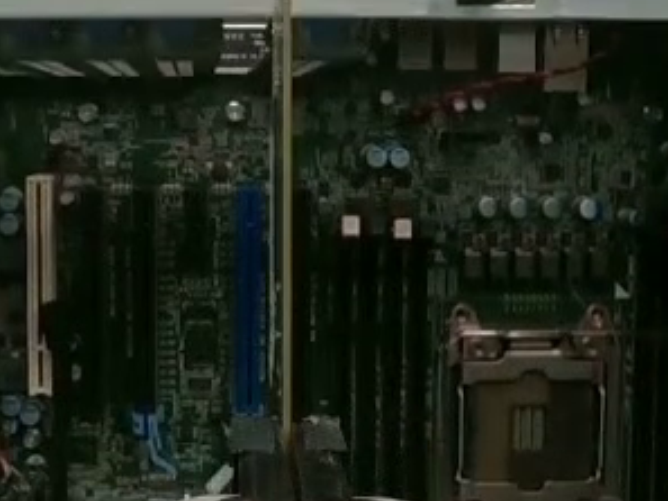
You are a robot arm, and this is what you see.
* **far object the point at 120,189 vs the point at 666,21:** the point at 120,189
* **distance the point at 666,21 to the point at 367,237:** 161 mm
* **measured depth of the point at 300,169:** 356 mm
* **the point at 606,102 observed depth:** 371 mm
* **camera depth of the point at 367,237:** 356 mm
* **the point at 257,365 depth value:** 360 mm
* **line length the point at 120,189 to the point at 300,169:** 72 mm
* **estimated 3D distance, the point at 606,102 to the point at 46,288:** 236 mm
